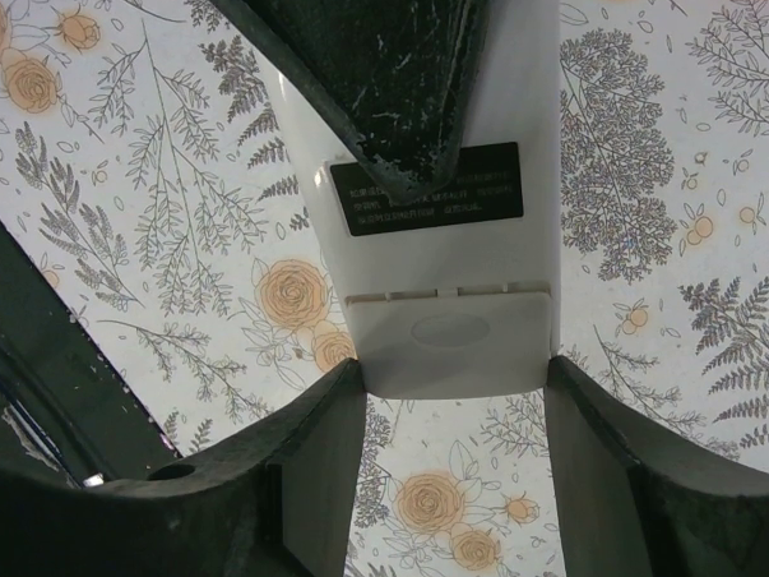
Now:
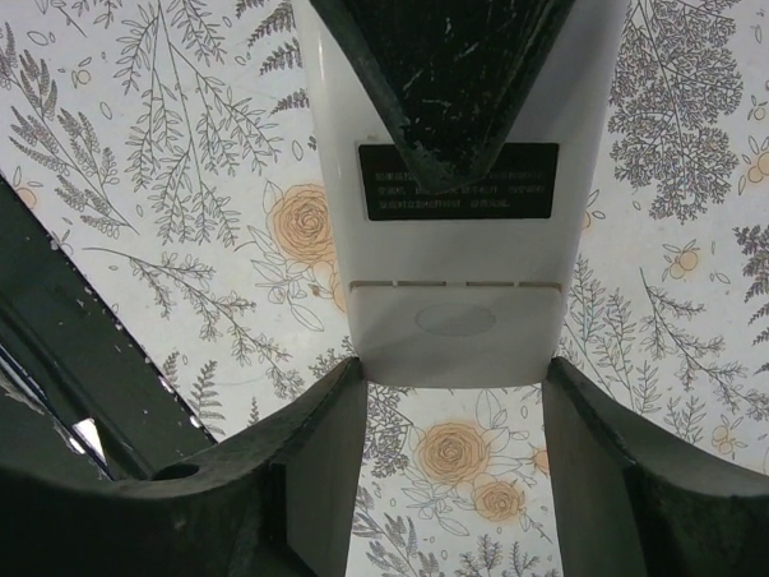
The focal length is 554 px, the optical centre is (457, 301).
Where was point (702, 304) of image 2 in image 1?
[655, 357]
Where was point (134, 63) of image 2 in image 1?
[143, 163]
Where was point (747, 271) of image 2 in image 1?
[696, 325]
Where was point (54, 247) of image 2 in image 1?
[72, 320]
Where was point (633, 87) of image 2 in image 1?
[574, 165]
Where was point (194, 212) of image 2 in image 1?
[192, 287]
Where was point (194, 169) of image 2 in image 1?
[192, 249]
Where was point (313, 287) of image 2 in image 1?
[296, 351]
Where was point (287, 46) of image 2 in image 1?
[270, 144]
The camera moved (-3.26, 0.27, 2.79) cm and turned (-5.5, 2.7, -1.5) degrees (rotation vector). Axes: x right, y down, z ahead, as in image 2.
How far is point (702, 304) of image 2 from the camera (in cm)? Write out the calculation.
Same point in image 1: (655, 357)
Lens distortion: small
Without the rotation = (655, 357) rotated by (5.5, -2.7, 1.5) degrees = (624, 308)
Shift in x = 624 − 702 = -78 px
Pixels from centre = 624 − 457 = 167 px
Depth = (focal length × move right − pixels from centre × move ahead) ÷ shift = (554 × (-3.26) − 167 × 2.79) ÷ (-78) = (-1806.04 − 465.93) ÷ (-78) = -2271.97 ÷ (-78) = 29.1 cm
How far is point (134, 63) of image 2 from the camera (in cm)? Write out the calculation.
Same point in image 1: (143, 163)
Lens distortion: small
Without the rotation = (143, 163) rotated by (5.5, -2.7, 1.5) degrees = (102, 91)
Shift in x = 102 − 134 = -32 px
Pixels from centre = 102 − 457 = -355 px
Depth = (focal length × move right − pixels from centre × move ahead) ÷ shift = (554 × (-3.26) − (-355) × 2.79) ÷ (-32) = (-1806.04 − (-990.45)) ÷ (-32) = -815.59 ÷ (-32) = 25.5 cm
